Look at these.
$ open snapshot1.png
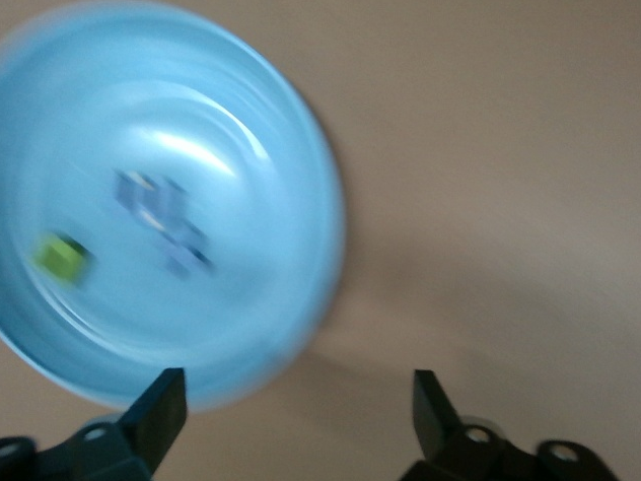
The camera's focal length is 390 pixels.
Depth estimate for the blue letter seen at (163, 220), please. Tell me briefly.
Approximately 21.2 cm.
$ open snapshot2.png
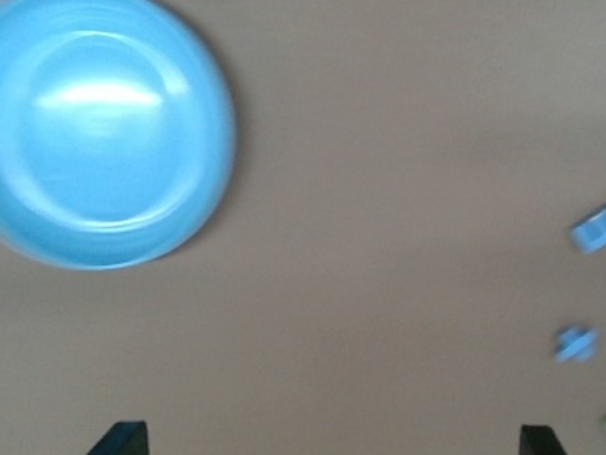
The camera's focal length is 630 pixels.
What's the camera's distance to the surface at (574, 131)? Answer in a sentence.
The surface at (574, 131) sits about 44.4 cm away.
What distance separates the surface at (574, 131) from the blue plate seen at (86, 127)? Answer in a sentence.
I get 35.7 cm.
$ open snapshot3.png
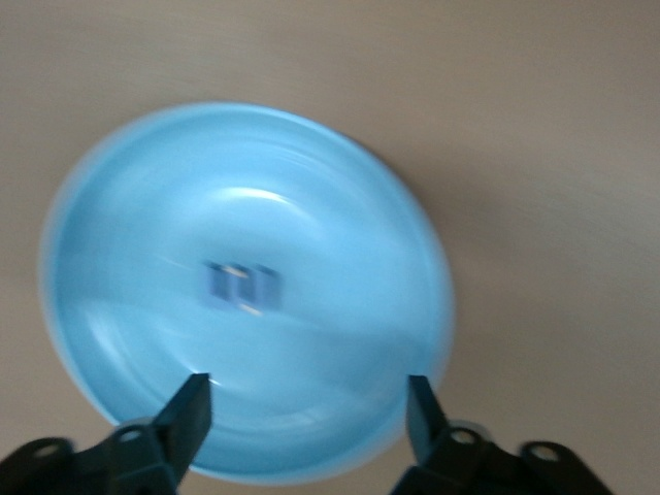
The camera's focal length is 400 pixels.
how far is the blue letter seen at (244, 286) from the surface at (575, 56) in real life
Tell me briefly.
About 19.2 cm.
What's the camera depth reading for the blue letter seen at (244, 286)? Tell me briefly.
Estimated at 21.2 cm.
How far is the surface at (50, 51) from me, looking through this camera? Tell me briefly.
Roughly 19.2 cm.
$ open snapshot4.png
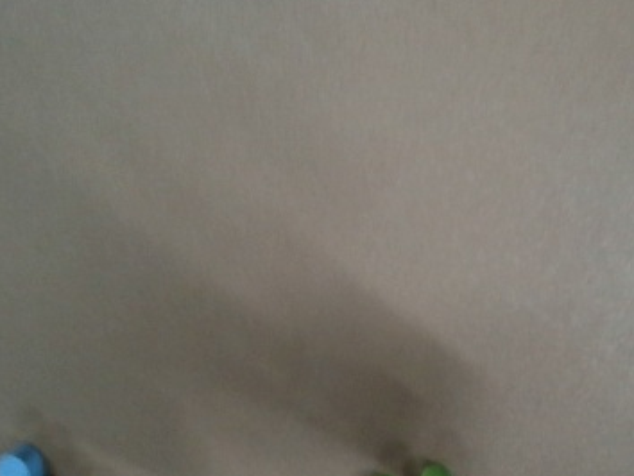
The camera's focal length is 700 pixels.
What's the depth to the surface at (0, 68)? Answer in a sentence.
That's 17.6 cm.
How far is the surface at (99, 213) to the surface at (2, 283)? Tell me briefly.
Best guess: 3.1 cm.
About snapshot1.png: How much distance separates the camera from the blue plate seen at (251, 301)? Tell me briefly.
Around 21.2 cm.
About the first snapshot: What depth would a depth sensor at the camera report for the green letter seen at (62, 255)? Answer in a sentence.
It's about 21.7 cm away.
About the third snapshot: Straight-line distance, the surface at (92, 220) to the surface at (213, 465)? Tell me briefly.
Roughly 15.0 cm in a straight line.
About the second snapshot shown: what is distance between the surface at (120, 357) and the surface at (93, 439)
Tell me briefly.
About 7.8 cm, straight-line.
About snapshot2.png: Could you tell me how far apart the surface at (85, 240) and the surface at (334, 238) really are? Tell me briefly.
Straight line: 18.5 cm.
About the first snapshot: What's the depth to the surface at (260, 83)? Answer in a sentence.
I'd say 18.9 cm.
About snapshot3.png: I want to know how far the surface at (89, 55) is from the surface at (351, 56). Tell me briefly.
Somewhere around 12.7 cm.
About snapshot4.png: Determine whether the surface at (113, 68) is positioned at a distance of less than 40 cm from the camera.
yes
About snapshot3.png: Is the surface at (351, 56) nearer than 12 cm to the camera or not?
no
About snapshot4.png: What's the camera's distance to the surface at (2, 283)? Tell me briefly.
18.4 cm or so.
